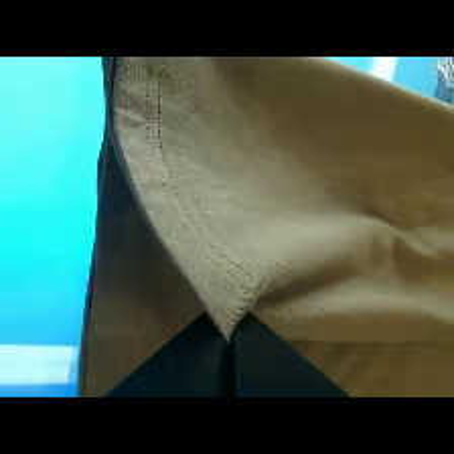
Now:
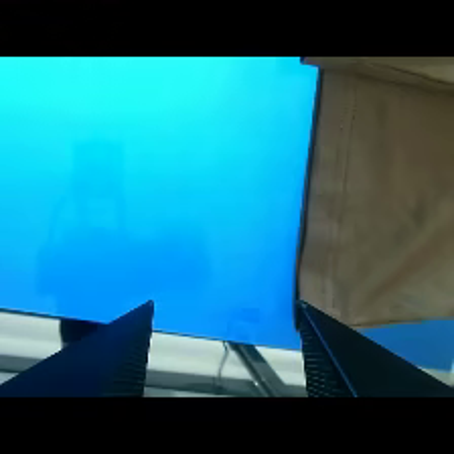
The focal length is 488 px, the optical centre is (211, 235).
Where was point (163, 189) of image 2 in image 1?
out of view
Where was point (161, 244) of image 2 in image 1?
out of view
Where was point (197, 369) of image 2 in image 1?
out of view
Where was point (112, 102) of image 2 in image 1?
out of view
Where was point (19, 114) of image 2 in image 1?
out of view
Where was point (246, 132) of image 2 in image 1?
out of view
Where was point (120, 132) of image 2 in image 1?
out of view
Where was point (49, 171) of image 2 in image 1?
out of view
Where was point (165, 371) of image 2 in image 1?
out of view
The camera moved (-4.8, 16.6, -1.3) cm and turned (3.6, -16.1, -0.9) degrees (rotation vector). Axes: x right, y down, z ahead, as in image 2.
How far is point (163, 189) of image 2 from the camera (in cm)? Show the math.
In image 1: out of view, so can't triangulate
Depth by eye ≈ 23.6 cm
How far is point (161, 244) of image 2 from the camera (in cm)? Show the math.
In image 1: out of view, so can't triangulate
Depth by eye ≈ 23.9 cm
